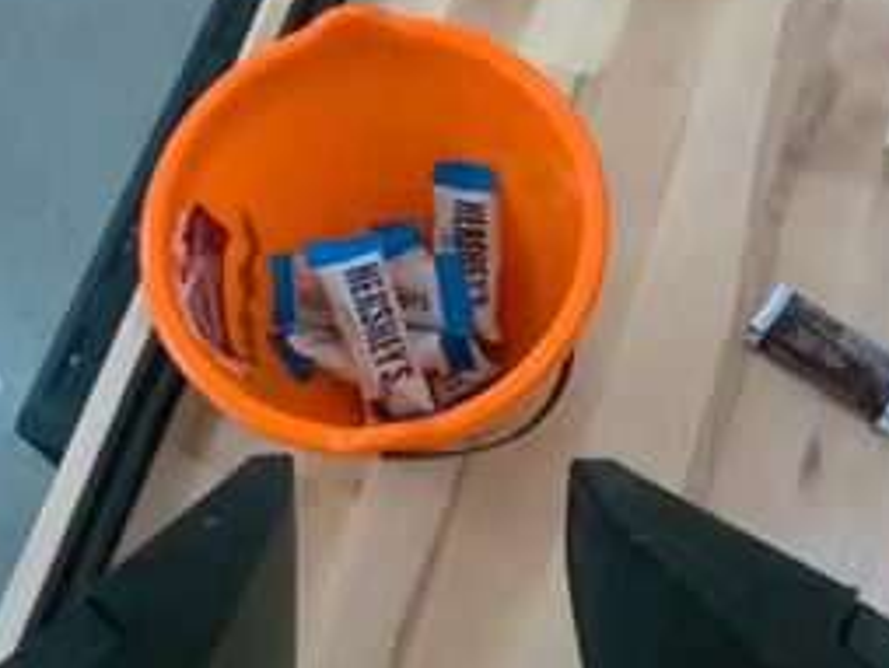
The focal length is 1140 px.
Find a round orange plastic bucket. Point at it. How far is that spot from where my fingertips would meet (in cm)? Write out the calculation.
Where the fingertips would meet: at (437, 507), depth: about 11.0 cm
Round orange plastic bucket: at (386, 92), depth: about 46.3 cm
Forward = object depth - fingertip depth = 46.3 - 11.0 = 35.3 cm
Right of the fingertips: about 1.2 cm
Down from the fingertips: about -10.7 cm
Straight-line distance = sqrt(forward^2 + right^2 + down^2) = sqrt(35.3^2 + 1.2^2 + (-10.7)^2) = 36.9 cm
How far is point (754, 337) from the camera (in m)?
0.50
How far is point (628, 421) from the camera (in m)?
0.51
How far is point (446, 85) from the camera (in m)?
0.45
